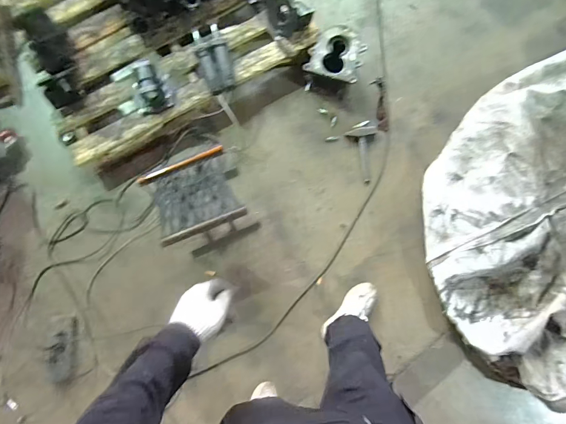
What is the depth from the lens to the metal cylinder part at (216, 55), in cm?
135.8
